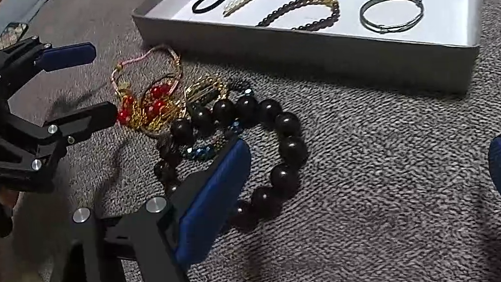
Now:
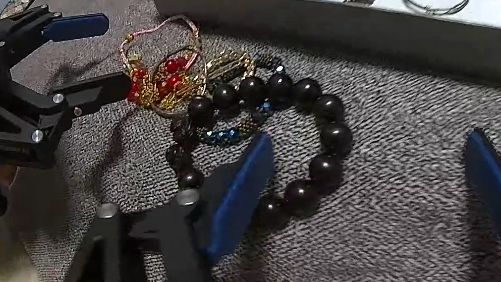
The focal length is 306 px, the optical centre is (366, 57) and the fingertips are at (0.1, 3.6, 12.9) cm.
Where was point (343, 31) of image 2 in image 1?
[303, 54]
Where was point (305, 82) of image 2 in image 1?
[266, 102]
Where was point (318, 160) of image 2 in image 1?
[277, 170]
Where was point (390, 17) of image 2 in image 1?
[341, 40]
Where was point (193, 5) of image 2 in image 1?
[174, 35]
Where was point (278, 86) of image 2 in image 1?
[245, 107]
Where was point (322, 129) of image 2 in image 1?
[281, 143]
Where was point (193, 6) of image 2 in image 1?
[174, 36]
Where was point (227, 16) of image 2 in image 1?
[204, 45]
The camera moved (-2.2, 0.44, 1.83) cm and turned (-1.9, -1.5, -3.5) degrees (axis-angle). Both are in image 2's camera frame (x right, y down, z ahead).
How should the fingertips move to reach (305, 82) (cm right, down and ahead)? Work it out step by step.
In image 1: (266, 102)
Lens distortion: too large to triangulate
Depth by eye: about 14.3 cm
Right of the camera = (x - centre x) * depth / focal length = (305 - 366) * 14.3 / 306 = -2.9 cm
Down from the camera = (y - centre y) * depth / focal length = (82 - 57) * 14.3 / 306 = 1.2 cm
Offset = (right, down, depth) - fingertips = (-2.9, 1.2, 14.3) - (0.1, 3.6, 12.9) = (-3.0, -2.4, 1.4) cm
Between the fingers? no
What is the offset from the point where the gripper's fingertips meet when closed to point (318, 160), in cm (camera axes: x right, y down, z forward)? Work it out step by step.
In image 1: (277, 170)
Lens distortion: too large to triangulate
Depth by eye: about 11.7 cm
Right of the camera: about -1.9 cm
Down from the camera: about 4.1 cm
Offset = (right, down, depth) - fingertips = (-1.9, 4.1, 11.7) - (0.1, 3.6, 12.9) = (-2.0, 0.5, -1.2) cm
Between the fingers? maybe
